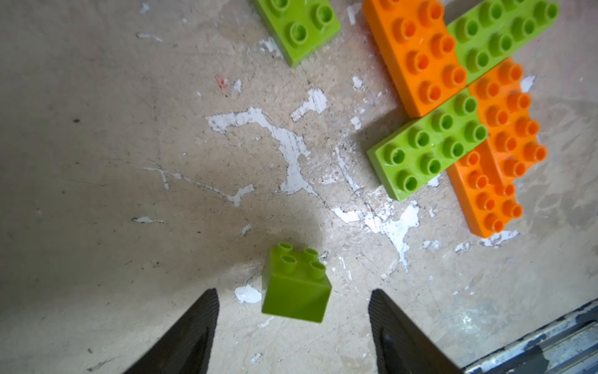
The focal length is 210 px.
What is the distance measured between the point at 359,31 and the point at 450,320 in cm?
20.2

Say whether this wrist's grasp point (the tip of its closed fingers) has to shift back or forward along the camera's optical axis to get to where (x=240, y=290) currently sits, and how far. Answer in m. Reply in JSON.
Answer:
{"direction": "forward", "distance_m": 0.035}

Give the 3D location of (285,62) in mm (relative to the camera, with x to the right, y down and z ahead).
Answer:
(-6, -63, 117)

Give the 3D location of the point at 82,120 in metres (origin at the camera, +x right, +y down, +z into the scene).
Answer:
(-0.108, -0.030, 0.105)

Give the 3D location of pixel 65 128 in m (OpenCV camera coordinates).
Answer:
(-0.115, -0.026, 0.105)

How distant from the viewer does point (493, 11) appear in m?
0.114

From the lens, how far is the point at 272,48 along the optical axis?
0.116m

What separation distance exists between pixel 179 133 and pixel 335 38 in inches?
3.96

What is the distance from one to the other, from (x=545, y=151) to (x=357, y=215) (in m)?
0.118

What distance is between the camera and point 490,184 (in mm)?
139

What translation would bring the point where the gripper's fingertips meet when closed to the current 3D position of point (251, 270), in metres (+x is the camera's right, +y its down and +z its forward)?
(-0.028, 0.000, 0.034)

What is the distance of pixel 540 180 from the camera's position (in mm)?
158

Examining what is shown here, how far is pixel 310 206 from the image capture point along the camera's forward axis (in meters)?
0.131

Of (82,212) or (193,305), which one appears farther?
(82,212)

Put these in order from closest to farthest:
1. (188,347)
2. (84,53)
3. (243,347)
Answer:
1. (188,347)
2. (84,53)
3. (243,347)

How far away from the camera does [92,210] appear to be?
0.365 ft

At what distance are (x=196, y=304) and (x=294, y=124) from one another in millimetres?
95

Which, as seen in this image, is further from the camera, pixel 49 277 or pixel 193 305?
pixel 49 277

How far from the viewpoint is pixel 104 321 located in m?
0.119

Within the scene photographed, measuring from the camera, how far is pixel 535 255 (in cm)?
16.6

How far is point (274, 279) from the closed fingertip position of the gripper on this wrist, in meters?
0.014

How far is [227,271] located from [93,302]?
0.073 metres

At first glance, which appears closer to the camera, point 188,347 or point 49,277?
point 188,347

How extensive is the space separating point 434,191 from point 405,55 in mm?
86

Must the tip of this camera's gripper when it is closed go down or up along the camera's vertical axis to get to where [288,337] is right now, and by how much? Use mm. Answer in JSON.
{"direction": "down", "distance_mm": 46}

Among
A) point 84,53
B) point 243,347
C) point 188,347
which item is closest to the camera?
point 188,347

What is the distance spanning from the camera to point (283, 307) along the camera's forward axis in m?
0.102
